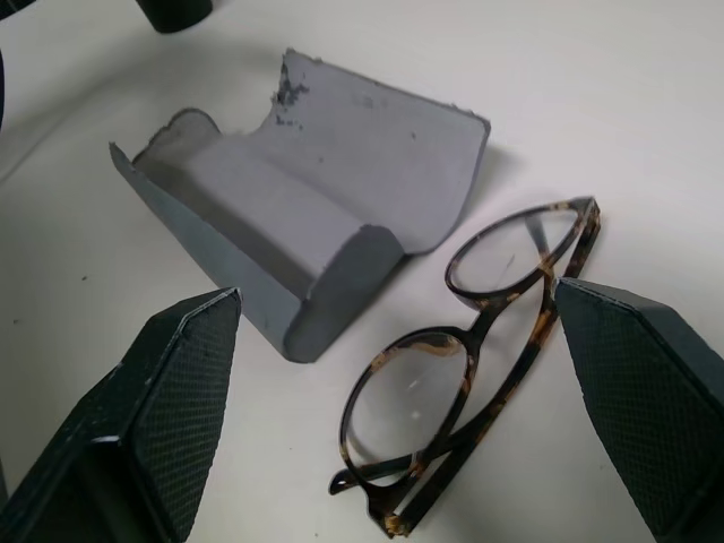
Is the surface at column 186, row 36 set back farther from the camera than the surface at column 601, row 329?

Yes

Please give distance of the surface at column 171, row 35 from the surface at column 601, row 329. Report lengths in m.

Approximately 0.467 metres

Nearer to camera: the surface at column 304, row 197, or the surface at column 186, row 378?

The surface at column 186, row 378

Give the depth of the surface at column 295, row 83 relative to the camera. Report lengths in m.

Approximately 0.248 metres

